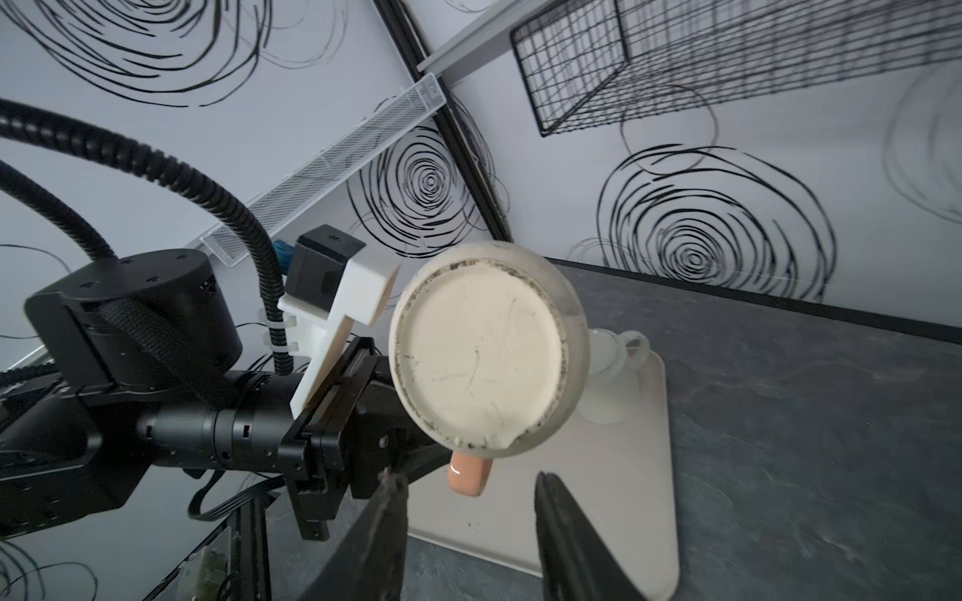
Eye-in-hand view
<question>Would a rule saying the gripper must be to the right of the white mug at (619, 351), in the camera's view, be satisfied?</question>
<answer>No.</answer>
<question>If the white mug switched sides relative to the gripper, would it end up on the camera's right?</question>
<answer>No.</answer>
